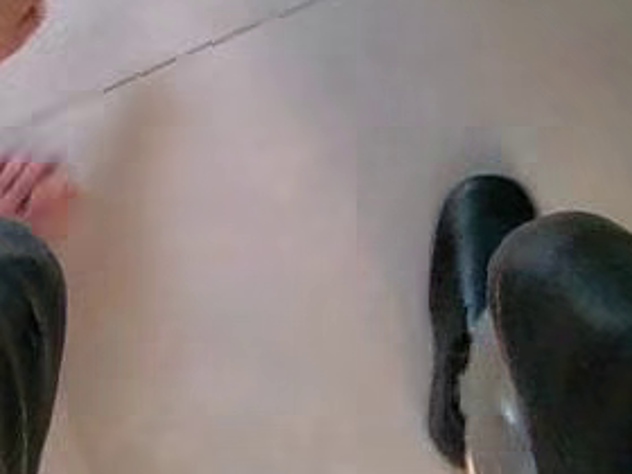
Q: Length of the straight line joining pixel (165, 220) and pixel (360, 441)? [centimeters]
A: 20.3 centimetres
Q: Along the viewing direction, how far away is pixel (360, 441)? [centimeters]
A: 64.0 centimetres
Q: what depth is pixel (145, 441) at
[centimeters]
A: 64.4 centimetres
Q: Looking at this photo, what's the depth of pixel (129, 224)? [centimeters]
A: 62.9 centimetres
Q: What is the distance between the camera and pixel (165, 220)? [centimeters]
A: 62.9 centimetres
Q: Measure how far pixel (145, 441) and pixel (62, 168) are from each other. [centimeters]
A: 20.2 centimetres
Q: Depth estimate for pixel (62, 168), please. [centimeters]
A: 62.7 centimetres
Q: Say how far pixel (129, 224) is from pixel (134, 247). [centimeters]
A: 1.6 centimetres
